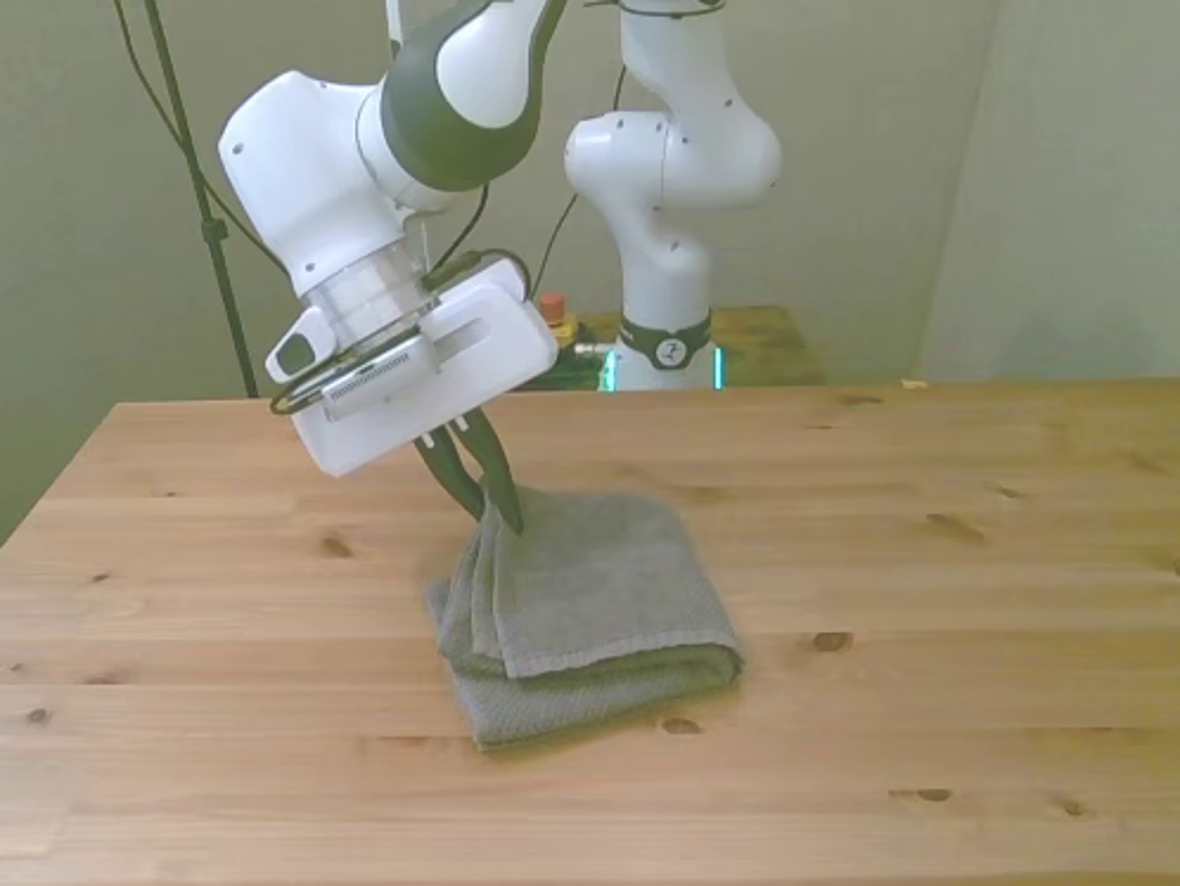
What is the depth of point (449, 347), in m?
0.649
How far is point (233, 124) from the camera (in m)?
0.600
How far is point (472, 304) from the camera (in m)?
0.632
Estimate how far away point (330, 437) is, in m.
0.687
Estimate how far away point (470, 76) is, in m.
0.559
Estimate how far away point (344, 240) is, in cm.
61.4
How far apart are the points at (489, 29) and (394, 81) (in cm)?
6.9
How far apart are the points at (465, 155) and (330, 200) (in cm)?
9.8
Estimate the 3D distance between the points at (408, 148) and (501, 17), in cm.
10.3
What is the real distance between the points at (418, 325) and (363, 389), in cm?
6.6
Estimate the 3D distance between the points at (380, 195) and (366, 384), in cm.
13.2
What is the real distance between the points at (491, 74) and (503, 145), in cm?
4.1
